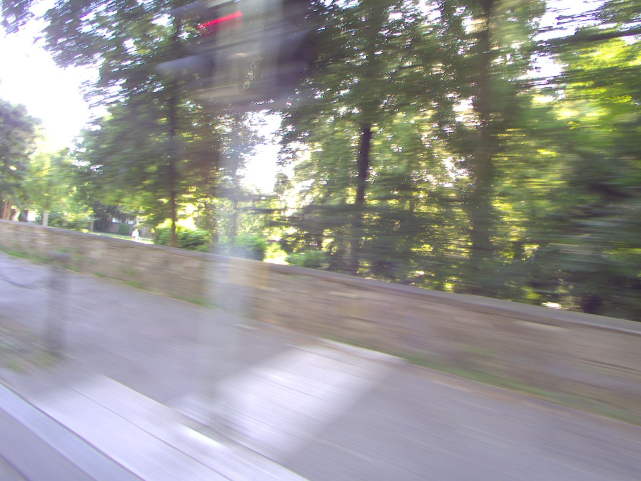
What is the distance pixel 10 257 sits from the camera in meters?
10.6

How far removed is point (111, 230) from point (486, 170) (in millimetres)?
68162

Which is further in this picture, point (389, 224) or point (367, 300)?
point (389, 224)

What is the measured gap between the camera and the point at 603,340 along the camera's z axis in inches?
140

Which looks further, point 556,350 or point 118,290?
point 118,290

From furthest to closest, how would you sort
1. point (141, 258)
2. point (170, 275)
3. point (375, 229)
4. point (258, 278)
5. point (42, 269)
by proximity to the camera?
1. point (42, 269)
2. point (375, 229)
3. point (141, 258)
4. point (170, 275)
5. point (258, 278)

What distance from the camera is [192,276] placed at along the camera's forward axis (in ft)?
22.2

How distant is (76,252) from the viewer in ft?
29.5

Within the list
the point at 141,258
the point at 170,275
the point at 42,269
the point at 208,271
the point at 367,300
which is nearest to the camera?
the point at 367,300

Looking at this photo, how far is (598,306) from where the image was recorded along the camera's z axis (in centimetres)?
1330

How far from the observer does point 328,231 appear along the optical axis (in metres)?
8.45

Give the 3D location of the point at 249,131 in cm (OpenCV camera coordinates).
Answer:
(-49, -72, 277)

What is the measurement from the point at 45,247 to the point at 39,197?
7896mm

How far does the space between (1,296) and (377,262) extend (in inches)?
240

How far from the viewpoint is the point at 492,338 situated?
4.07 m

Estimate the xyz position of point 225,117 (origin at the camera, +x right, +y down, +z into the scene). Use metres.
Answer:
(-0.69, -0.87, 2.95)

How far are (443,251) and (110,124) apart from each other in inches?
429

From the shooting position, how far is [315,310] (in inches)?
208

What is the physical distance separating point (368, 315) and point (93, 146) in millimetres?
11523

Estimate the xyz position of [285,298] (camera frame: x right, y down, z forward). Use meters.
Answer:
(-0.49, 0.79, 5.60)

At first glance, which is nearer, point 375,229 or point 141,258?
point 141,258

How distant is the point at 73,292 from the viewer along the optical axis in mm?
6969

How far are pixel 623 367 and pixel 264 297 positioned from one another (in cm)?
428
